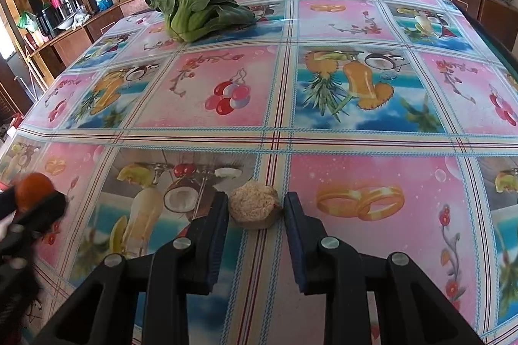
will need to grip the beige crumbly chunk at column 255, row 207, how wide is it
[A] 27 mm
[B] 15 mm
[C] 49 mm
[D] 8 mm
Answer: [A] 27 mm
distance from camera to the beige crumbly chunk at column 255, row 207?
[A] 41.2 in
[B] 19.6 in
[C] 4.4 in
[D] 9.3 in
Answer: [C] 4.4 in
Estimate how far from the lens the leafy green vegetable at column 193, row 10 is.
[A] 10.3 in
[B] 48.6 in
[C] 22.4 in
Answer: [A] 10.3 in
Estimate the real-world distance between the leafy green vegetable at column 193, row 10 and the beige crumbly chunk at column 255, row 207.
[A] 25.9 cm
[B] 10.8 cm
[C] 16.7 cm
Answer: [A] 25.9 cm
